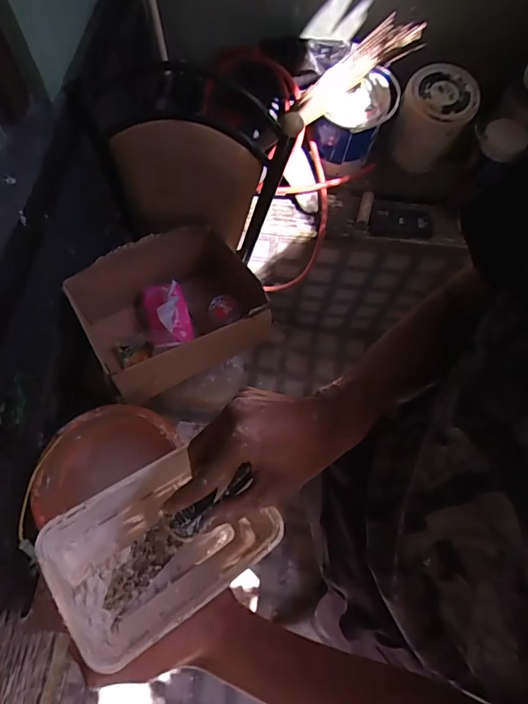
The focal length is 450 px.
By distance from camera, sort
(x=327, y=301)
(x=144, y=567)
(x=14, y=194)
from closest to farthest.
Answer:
(x=144, y=567) → (x=14, y=194) → (x=327, y=301)

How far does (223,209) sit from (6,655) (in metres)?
1.046

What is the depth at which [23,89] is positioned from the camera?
73.1 centimetres

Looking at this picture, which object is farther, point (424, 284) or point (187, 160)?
point (424, 284)

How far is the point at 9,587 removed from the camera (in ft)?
2.839

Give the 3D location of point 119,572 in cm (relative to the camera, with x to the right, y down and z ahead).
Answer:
(-11.1, 17.0, 34.4)

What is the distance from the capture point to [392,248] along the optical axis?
1.179 meters

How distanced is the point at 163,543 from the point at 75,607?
7.3 centimetres

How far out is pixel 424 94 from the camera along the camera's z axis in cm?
103.3

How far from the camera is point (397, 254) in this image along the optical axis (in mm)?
1194

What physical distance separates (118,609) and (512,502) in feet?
0.973

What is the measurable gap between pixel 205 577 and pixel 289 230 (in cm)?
93.6

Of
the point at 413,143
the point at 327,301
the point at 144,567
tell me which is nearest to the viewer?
the point at 144,567

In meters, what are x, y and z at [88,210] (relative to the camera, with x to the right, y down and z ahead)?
(-0.431, -0.348, 1.098)

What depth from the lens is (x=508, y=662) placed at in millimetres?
305

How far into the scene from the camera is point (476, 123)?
1.148 metres

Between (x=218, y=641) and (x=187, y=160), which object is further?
(x=187, y=160)

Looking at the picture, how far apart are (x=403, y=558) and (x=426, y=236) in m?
0.950

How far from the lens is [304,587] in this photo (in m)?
1.341

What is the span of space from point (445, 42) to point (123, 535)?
1.139 m

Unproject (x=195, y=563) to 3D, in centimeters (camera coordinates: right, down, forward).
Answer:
(-5.8, 17.9, 37.8)

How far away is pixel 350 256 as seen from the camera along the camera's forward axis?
1.247 metres

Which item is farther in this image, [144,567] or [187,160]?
[187,160]
